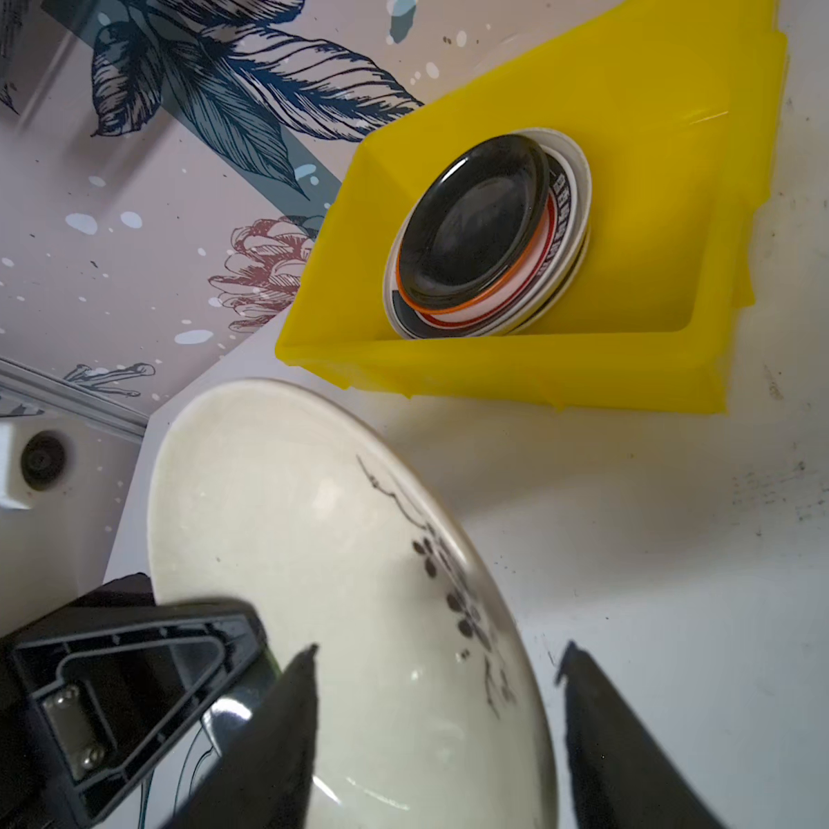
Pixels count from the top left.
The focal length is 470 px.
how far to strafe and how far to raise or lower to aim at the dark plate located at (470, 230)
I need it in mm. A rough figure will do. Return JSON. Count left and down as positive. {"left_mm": -29, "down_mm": -34}
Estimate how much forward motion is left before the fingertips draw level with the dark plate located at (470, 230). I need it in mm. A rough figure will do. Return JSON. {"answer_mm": 360}
